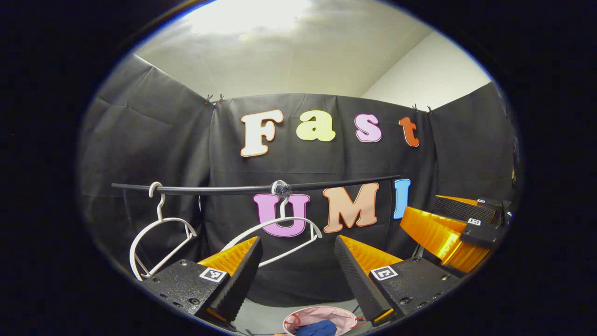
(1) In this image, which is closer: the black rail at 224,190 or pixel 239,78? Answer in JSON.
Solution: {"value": "black rail at 224,190"}
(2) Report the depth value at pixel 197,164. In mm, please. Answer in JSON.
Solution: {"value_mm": 680}
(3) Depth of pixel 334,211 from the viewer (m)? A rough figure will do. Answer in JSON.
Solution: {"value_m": 0.70}
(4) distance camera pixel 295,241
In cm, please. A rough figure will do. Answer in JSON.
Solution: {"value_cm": 70}
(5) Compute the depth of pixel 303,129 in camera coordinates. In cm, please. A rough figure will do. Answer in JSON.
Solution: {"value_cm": 79}
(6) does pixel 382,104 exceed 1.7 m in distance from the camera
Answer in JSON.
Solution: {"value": false}
